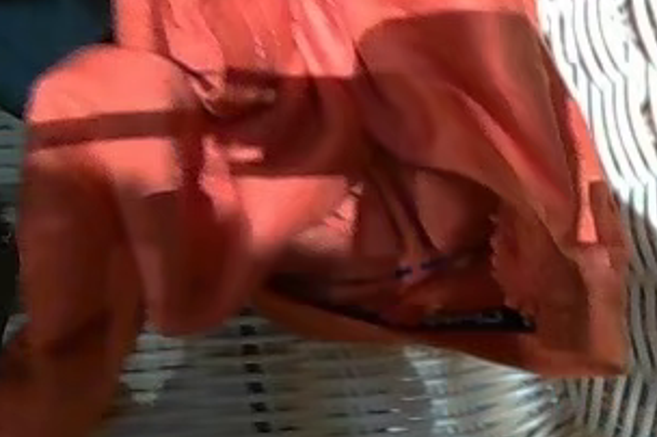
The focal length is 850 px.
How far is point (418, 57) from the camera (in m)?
0.175
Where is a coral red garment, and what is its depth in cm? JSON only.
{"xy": [325, 133], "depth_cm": 17.4}
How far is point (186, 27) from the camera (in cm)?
17.0
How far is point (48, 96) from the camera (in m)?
0.163
